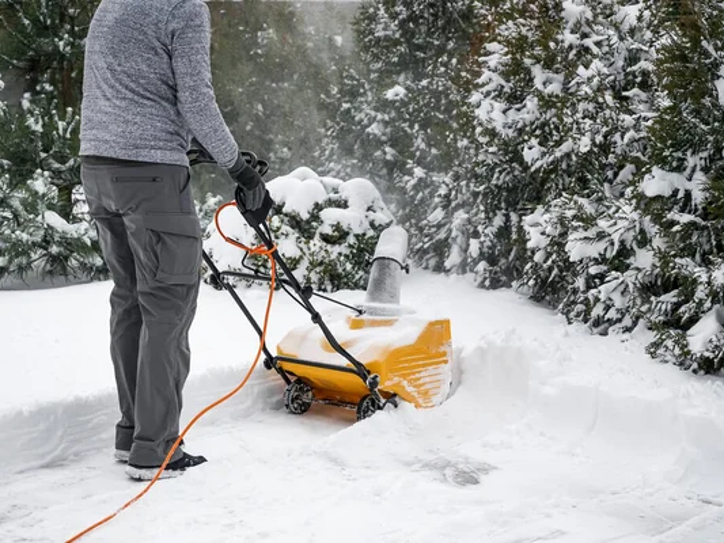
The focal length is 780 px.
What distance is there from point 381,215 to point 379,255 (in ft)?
9.39

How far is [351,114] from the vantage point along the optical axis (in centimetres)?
1101

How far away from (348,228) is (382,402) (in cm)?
326

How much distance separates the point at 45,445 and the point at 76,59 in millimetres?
7496

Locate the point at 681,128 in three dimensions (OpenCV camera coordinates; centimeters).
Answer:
(174, -78, 425)

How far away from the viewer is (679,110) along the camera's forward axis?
166 inches

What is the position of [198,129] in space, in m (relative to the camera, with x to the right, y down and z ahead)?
(-0.64, -0.56, 3.06)

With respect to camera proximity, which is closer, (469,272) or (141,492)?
(141,492)

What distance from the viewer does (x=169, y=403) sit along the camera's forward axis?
3.14 metres

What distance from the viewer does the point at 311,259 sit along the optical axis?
22.3 ft

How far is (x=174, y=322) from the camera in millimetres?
3128

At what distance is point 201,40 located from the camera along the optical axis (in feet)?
10.1

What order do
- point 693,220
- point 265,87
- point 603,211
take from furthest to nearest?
point 265,87
point 603,211
point 693,220

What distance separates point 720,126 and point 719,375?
130 centimetres

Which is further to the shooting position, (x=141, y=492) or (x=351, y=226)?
(x=351, y=226)

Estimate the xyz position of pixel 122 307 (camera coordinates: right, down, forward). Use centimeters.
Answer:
(-102, 15, 330)

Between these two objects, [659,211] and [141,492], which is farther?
[659,211]

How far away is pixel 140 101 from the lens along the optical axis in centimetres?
305

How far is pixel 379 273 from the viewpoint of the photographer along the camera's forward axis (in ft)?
14.3

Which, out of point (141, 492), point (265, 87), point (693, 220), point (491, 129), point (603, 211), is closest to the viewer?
point (141, 492)

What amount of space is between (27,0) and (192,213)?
24.8 ft

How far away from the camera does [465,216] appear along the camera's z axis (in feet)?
23.7

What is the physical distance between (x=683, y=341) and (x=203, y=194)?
1033 centimetres
